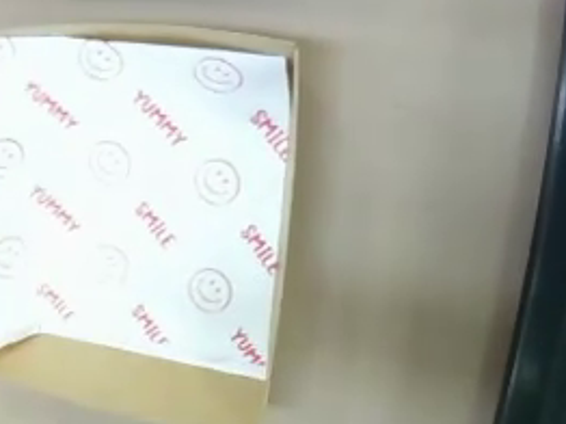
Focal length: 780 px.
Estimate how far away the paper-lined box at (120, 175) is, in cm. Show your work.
Real size ~ 15.0 cm
Edge pixels: (104, 409), (131, 27)
Apparent size = sqrt((131 - 104)**2 + (409 - 27)**2) = 383 px
Depth = focal length * real size / apparent size = 780 * 15.0 / 383 = 30.5 cm
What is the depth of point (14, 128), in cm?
29.4
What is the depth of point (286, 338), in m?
0.300
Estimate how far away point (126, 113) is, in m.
0.293
